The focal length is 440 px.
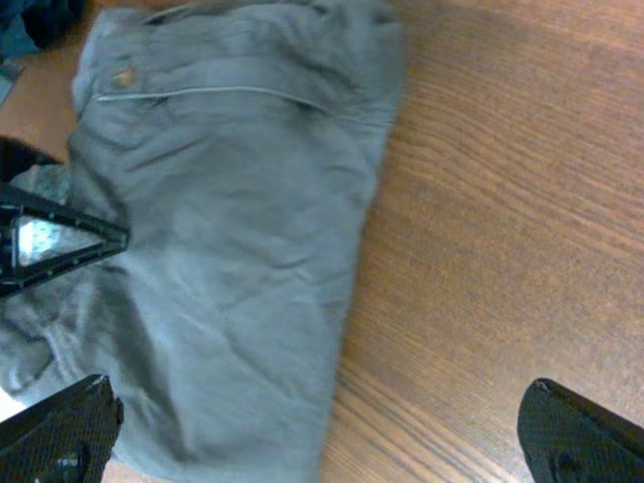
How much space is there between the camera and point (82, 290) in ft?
1.032

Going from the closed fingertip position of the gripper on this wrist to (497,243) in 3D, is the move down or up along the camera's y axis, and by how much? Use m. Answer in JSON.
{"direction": "up", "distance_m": 0.033}

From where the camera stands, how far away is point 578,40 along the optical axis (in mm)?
248

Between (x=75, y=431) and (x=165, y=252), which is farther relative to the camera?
(x=165, y=252)

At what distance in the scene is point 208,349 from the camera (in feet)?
0.974

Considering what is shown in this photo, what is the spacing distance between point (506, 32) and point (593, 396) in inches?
8.49

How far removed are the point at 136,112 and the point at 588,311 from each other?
1.077 feet

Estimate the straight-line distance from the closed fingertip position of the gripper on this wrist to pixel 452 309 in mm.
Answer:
188

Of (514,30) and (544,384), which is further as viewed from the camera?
(514,30)

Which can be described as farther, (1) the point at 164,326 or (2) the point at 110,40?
(2) the point at 110,40

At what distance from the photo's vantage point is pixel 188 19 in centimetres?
32.1

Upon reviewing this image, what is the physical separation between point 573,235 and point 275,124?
0.638 feet

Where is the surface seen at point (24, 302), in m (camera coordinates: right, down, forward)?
(-0.218, 0.045, 0.315)

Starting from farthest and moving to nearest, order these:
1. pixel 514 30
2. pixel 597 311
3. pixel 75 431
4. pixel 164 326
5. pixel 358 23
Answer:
pixel 164 326, pixel 358 23, pixel 514 30, pixel 597 311, pixel 75 431

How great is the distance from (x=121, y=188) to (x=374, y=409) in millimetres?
239

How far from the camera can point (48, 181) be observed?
0.317 metres

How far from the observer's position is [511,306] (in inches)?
9.98

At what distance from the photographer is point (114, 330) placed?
1.000ft

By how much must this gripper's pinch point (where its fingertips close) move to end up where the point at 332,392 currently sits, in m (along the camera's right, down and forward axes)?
(0.007, 0.064, 0.188)

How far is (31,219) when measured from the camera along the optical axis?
0.809 feet

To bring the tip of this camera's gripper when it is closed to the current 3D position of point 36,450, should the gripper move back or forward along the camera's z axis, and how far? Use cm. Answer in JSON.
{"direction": "back", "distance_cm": 2.6}

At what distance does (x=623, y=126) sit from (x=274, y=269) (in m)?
0.221

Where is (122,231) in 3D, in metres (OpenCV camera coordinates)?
(-0.136, -0.007, 0.294)

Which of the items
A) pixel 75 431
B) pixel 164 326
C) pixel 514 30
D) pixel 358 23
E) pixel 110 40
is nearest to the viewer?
pixel 75 431

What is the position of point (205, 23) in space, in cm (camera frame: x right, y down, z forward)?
(-8.5, -16.0, 31.6)

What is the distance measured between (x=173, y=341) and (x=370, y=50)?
237 millimetres

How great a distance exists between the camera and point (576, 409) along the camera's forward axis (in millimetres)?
77
